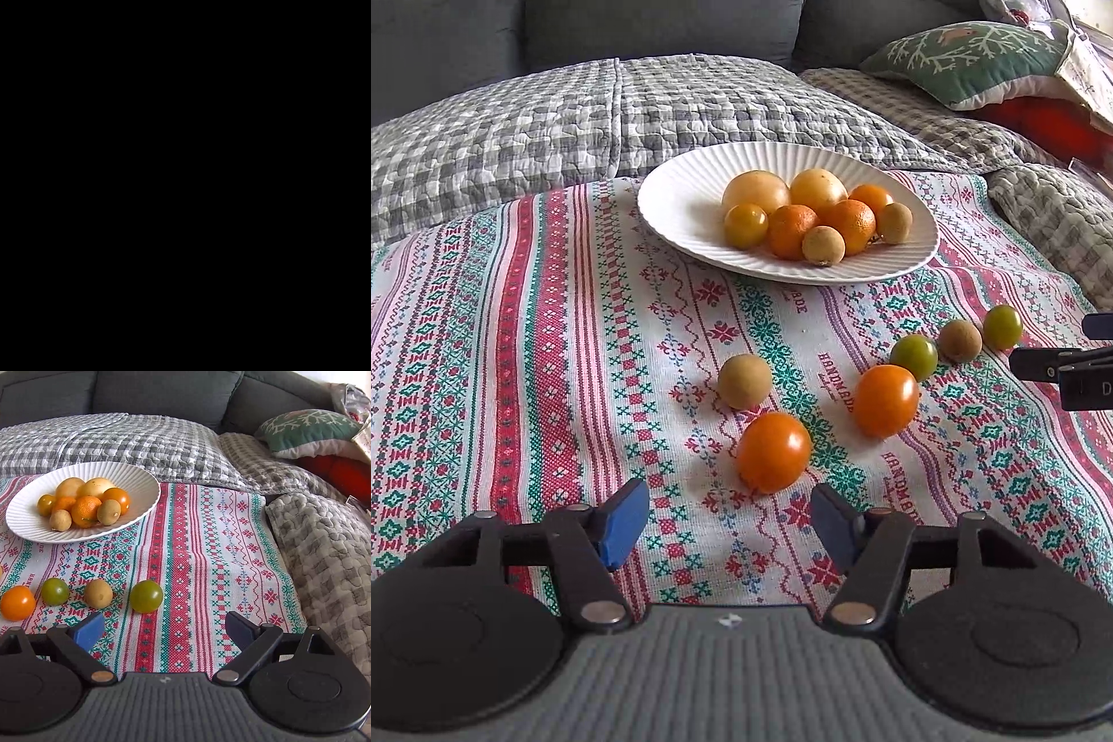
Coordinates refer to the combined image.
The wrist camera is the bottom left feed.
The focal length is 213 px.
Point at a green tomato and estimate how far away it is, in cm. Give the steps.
Position in the image: (146, 596)
Endpoints: (129, 596), (163, 596)
Size in the image = 163 − 129 = 34 px
Actual size ≈ 3.0 cm
Distance from the camera = focal length × actual size ÷ size in the image = 213 × 3.0 ÷ 34 = 18.8 cm
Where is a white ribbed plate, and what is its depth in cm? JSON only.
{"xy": [137, 482], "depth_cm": 29.5}
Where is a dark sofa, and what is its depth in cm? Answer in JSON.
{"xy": [137, 391], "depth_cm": 62.4}
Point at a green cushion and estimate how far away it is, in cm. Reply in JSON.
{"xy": [306, 428], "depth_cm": 31.4}
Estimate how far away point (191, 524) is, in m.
0.28
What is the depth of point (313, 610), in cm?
19.9
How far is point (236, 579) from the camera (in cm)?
21.3
